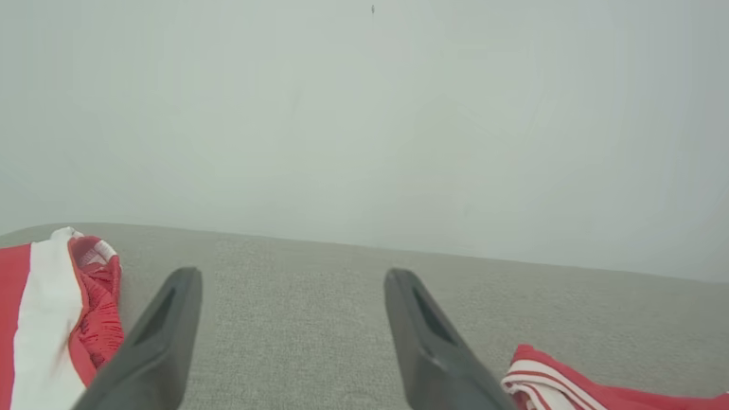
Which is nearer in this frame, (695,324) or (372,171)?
(695,324)

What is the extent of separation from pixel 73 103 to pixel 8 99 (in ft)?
0.31

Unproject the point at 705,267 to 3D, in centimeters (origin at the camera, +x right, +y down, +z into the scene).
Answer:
(52.3, 10.0, 78.6)

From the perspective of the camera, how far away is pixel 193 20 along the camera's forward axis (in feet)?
1.90

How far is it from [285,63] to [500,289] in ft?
1.26

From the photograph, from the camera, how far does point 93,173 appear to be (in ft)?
2.00

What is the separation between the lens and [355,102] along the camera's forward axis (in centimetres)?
63.8

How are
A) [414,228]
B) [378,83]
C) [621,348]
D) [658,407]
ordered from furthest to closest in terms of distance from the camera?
[414,228]
[378,83]
[621,348]
[658,407]

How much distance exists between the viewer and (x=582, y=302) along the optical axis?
446mm

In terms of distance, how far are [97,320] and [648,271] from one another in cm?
79.2

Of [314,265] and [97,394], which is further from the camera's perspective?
[314,265]

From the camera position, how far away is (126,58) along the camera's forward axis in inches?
22.74

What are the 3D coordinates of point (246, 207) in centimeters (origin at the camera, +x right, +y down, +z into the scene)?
(-17.1, 0.3, 65.7)

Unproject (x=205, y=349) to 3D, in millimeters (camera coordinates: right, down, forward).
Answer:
(-105, 96, 284)

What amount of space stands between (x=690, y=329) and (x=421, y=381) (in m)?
0.45

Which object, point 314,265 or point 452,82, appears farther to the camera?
point 452,82

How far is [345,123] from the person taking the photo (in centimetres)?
64.4

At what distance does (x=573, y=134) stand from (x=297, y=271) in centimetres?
46.5

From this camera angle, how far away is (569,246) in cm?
74.6

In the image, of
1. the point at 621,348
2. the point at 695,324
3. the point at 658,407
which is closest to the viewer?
the point at 658,407

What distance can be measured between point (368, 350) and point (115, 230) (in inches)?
12.80

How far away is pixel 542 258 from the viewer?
0.74 metres

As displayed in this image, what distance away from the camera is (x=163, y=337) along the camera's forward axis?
7.6 cm
